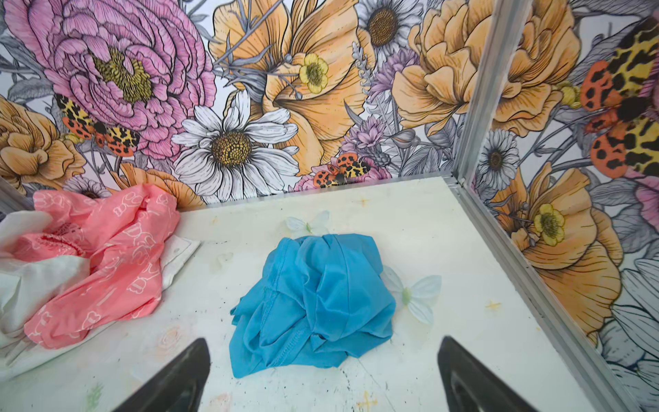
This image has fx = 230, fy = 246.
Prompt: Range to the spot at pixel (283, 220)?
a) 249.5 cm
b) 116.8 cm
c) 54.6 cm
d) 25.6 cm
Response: c

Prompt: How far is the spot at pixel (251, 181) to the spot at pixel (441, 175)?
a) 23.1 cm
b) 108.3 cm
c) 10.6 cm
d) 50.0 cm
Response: d

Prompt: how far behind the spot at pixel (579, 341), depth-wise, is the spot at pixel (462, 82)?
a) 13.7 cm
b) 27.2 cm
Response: a

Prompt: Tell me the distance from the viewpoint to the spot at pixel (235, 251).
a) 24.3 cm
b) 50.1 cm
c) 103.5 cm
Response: b

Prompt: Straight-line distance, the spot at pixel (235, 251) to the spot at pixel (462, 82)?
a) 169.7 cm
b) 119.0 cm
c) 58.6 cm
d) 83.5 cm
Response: c

